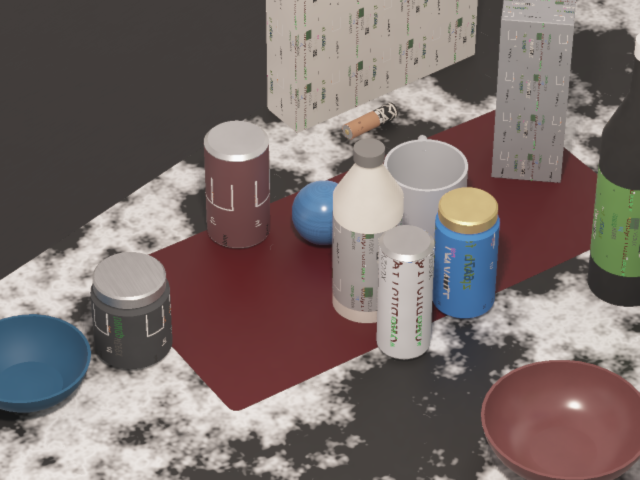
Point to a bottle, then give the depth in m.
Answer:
[362, 229], 2.268 m

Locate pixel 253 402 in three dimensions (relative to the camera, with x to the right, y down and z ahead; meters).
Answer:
(-0.064, 0.156, 2.258)

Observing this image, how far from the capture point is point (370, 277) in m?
2.31

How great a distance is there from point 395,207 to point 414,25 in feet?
1.31

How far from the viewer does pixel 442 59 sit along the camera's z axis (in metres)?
2.67

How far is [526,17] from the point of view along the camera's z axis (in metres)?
2.39

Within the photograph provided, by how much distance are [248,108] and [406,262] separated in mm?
1795

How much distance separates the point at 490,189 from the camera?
2.51m

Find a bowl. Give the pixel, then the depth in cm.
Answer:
(563, 421), 223.2 cm

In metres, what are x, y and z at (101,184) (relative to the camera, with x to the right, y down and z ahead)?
(-0.356, -0.090, 3.827)

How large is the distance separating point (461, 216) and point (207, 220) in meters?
0.30

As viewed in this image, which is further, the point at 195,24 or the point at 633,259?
the point at 195,24

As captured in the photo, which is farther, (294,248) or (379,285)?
(294,248)

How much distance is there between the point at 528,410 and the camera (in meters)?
2.23

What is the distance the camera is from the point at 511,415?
7.292ft

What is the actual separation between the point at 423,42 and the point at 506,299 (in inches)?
15.28

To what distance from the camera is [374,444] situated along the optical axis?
2.21 meters

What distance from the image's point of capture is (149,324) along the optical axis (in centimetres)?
225.5

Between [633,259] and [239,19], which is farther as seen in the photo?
[239,19]
